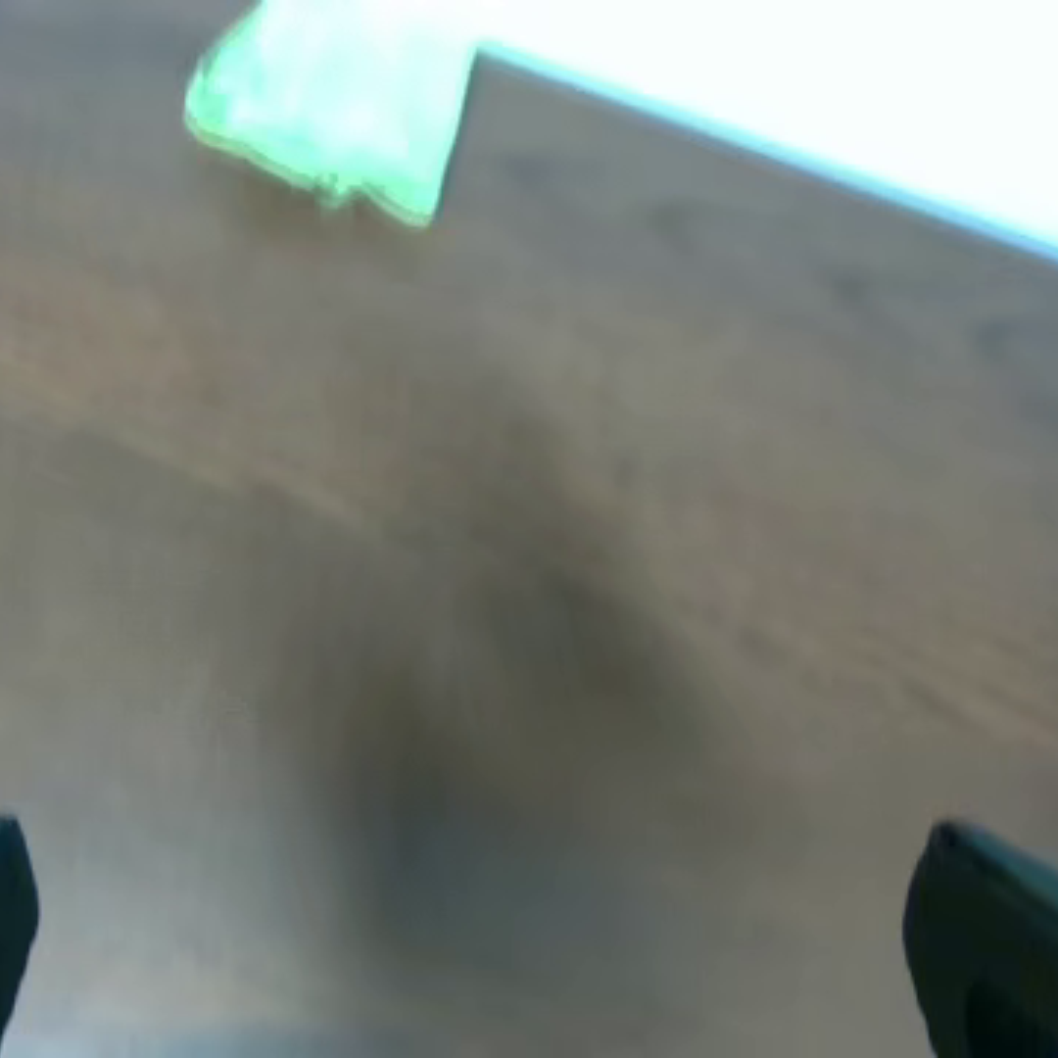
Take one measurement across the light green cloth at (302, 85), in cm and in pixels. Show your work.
True size ≈ 13.4 cm
Opposite edges: (204, 61), (455, 124)
Apparent size = sqrt((455 - 204)^2 + (124 - 61)^2) = 259 px
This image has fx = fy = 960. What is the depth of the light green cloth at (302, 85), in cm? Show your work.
Distance from the camera = focal length * true size / apparent size = 960 * 13.4 / 259 = 49.7 cm
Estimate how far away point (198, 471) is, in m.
0.404
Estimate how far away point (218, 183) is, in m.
0.487
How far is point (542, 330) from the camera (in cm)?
48.4
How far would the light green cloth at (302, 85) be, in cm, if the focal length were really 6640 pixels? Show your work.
Distance from the camera = focal length * true size / apparent size = 6640 * 13.4 / 259 = 343.5 cm
